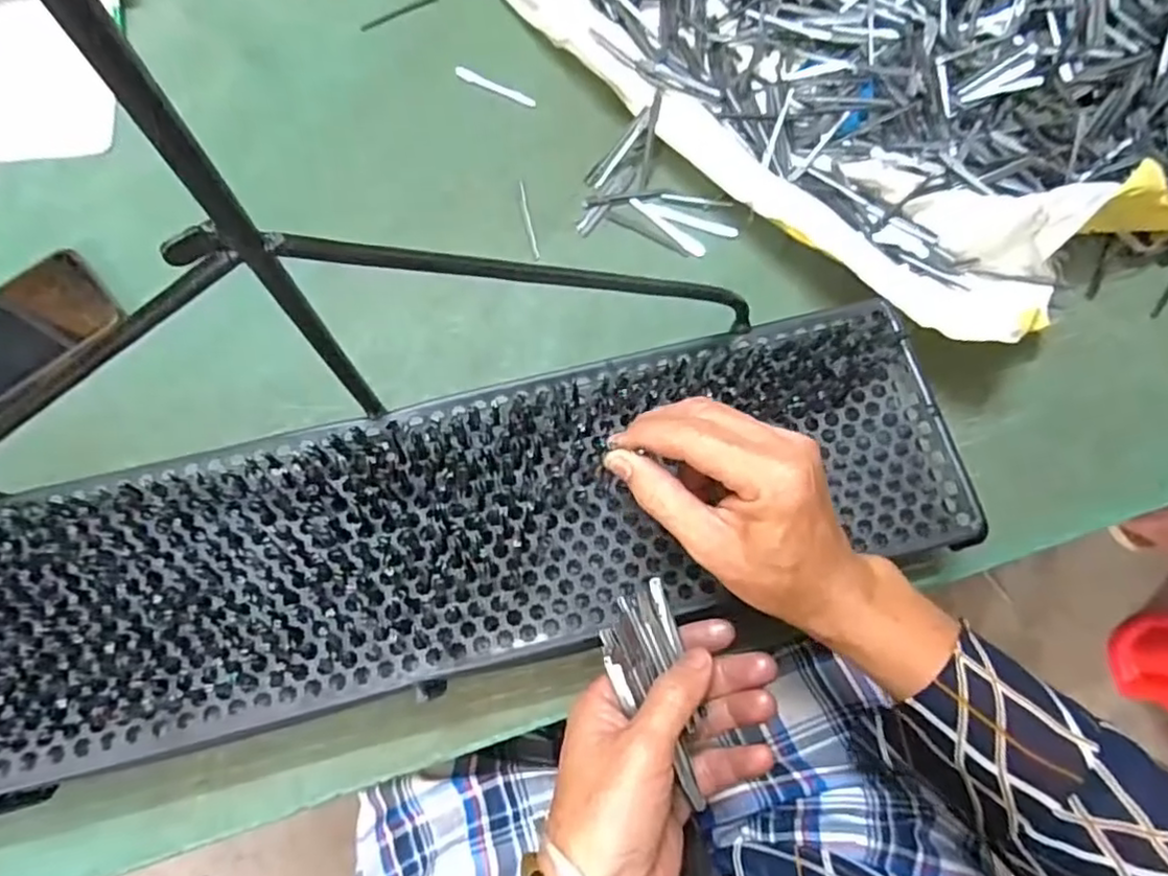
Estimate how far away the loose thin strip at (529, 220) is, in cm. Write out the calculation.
Opposite edges: (518, 181), (537, 261)
True span ≈ 5.8 cm
Span in the image = √((537 - 518)² + (261 - 181)²) = 82 px
Focal length ≈ 670 px
Depth = focal length × true span / span in the image = 670 × 5.8 / 82 = 47.4 cm
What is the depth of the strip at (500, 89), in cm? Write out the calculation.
Opposite edges: (454, 70), (536, 106)
True span ≈ 6.8 cm
Span in the image = √((536 - 454)² + (106 - 70)²) = 90 px
Depth = focal length × true span / span in the image = 670 × 6.8 / 90 = 50.6 cm
